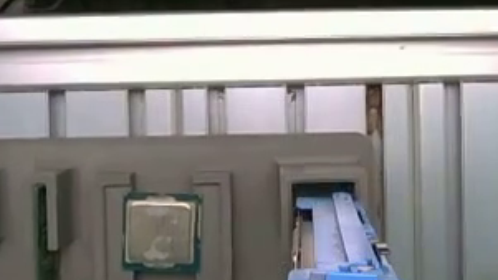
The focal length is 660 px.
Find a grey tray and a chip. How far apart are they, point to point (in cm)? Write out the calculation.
Grey tray: at (237, 166), depth ~ 32.1 cm
Chip: at (161, 236), depth ~ 30.9 cm
Gap in the image plane ~ 4.7 cm
Depth gap = 32.1 - 30.9 = 1.2 cm
Straight-line distance = sqrt(gap in the image plane**2 + depth gap**2) = sqrt(4.7**2 + 1.2**2) = 4.9 cm
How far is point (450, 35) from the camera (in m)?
0.333
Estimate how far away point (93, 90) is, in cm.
32.8
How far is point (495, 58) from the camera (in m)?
0.335
